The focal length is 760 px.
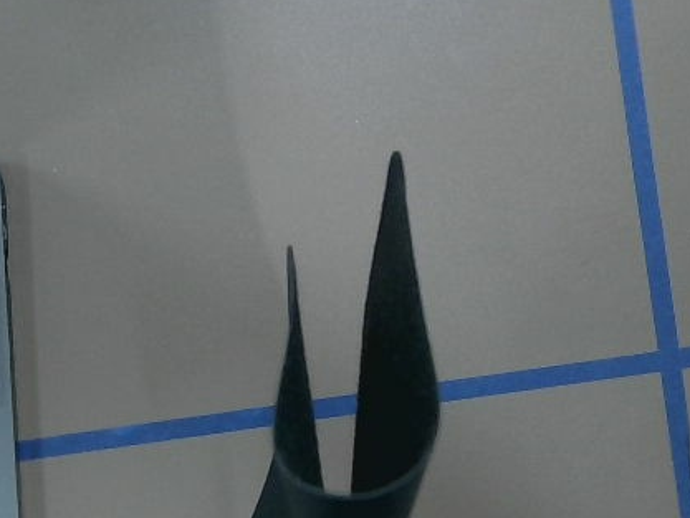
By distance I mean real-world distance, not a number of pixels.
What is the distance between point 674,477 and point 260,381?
20.3cm

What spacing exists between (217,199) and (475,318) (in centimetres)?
13.7

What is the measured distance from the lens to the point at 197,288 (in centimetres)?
36.8

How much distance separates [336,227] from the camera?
1.215 ft

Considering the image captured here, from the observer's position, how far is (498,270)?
0.38 m

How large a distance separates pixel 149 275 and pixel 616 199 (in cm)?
22.7

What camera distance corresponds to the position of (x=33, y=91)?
36.3 centimetres

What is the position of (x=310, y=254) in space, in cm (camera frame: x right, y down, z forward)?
(-1.7, -0.2, 37.0)

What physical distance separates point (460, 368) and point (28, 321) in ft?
0.70

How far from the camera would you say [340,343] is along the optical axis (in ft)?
1.22

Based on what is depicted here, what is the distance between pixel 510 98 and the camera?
1.227ft

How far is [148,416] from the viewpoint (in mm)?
368

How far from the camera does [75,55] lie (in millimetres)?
363

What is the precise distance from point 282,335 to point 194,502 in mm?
92

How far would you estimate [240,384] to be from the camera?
36.9 cm

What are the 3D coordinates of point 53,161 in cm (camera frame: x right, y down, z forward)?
(-14.3, -4.8, 36.4)

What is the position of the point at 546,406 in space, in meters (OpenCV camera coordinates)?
(0.096, 0.071, 0.377)

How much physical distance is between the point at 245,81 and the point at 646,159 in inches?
7.68
